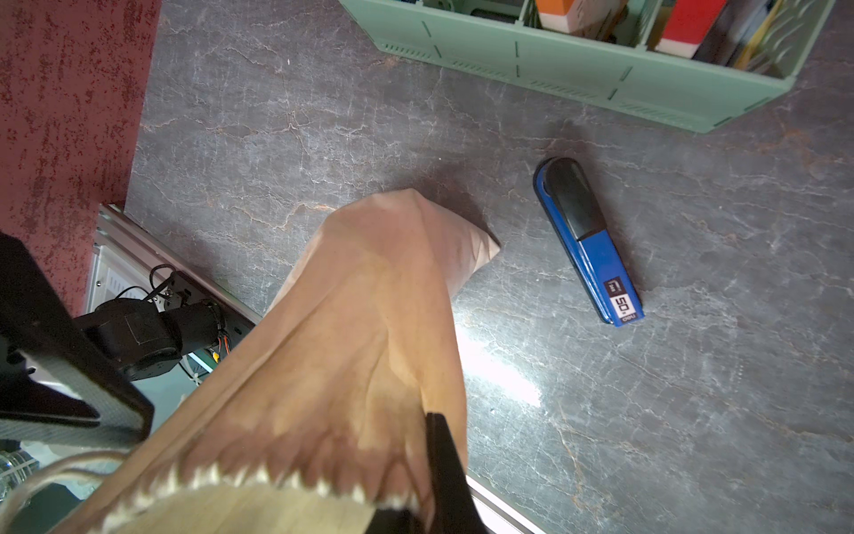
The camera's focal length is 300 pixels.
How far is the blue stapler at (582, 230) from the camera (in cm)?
24.2
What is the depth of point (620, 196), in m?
0.278
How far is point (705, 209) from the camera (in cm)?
25.9
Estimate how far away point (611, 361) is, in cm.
29.4
